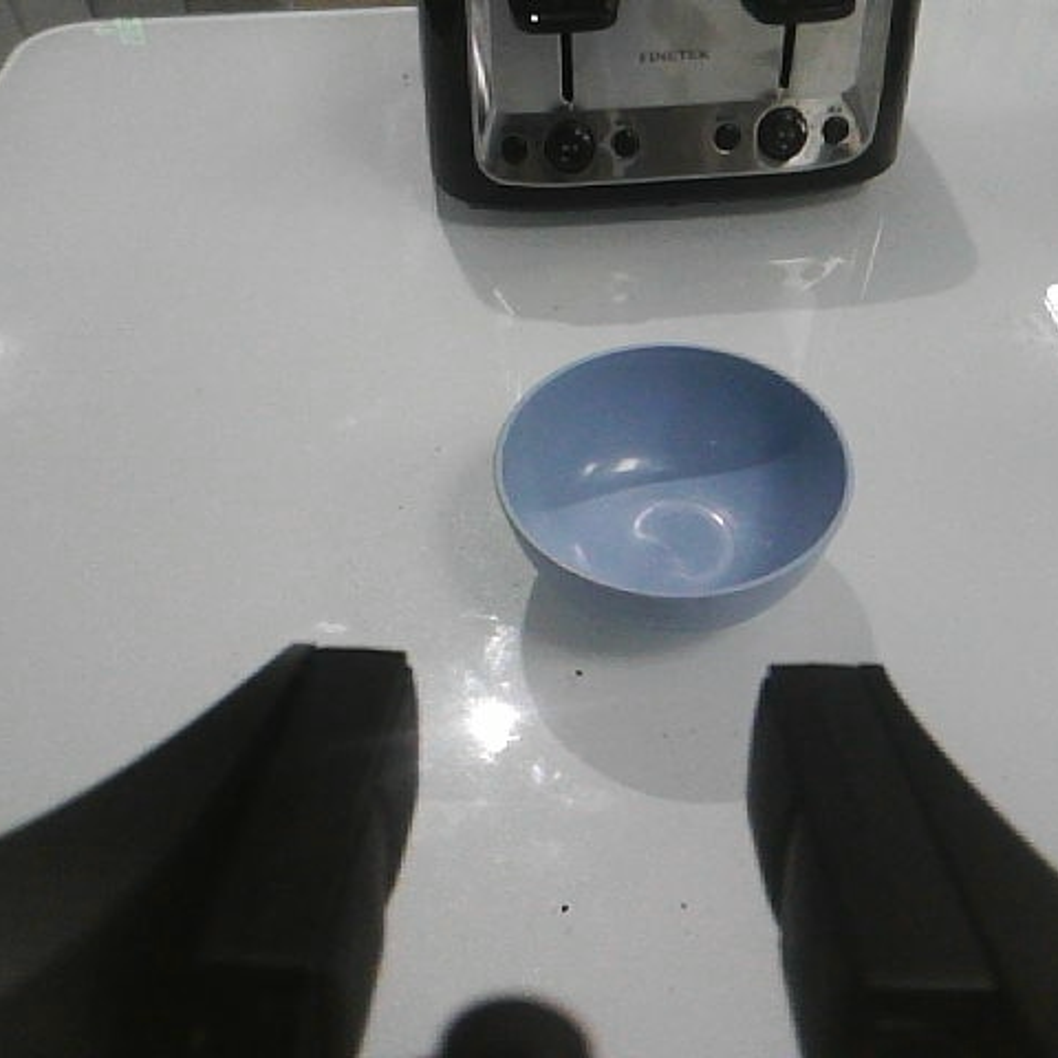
> Where along the depth axis is the blue bowl at (673, 481), counting from the camera? Give it in centimeters.
Close to 46.3 centimeters.
> Tell me the width of the blue bowl at (673, 481) in the real world. Give it in centimeters.
roughly 13.3 centimeters
